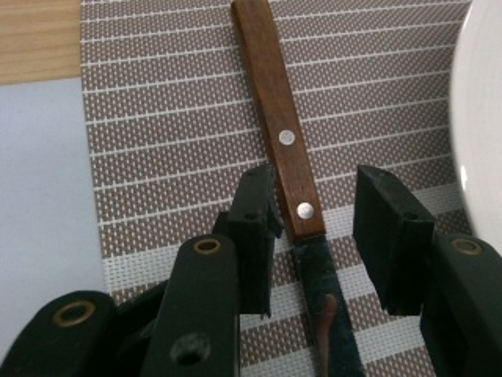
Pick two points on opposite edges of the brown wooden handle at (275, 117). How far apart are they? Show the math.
Actual size ≈ 1.4 cm
Endpoints: (262, 121), (297, 113)
Size in pixels = √((297 - 262)² + (121 - 113)²) = 36 px
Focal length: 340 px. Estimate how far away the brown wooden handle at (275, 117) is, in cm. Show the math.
Distance from the camera = focal length × actual size / size in pixels = 340 × 1.4 / 36 = 13.2 cm
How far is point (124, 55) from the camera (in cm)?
13.8
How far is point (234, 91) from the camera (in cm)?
14.1
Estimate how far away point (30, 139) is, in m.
0.125
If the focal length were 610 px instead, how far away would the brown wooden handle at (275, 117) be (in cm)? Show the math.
Distance from the camera = focal length × actual size / size in pixels = 610 × 1.4 / 36 = 23.7 cm
